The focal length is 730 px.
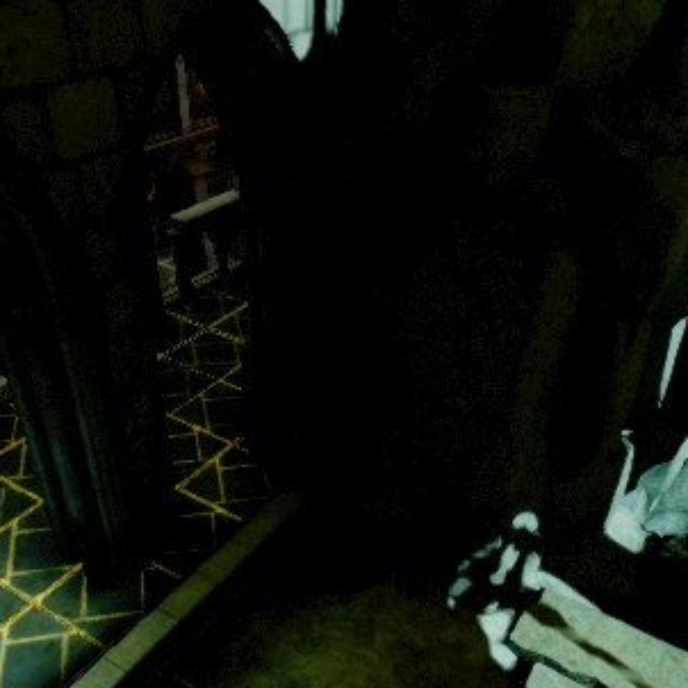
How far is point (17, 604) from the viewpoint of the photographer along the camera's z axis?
6.61 m

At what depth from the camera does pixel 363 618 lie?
6.82 m

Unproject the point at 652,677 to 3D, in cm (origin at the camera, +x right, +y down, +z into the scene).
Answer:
(289, 312, 630)

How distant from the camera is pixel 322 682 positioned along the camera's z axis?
20.4 feet

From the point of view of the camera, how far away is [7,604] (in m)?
6.61

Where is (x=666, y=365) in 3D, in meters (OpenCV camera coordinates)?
(5.80, 0.44, 12.88)

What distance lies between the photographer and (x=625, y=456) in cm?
809

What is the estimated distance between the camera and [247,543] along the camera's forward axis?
7155mm

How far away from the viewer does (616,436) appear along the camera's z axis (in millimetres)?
7927

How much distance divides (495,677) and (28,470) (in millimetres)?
5518

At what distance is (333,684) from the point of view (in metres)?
6.21

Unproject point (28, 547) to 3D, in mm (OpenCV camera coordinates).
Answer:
(-3138, 2064, 7214)

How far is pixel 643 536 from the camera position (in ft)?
28.2
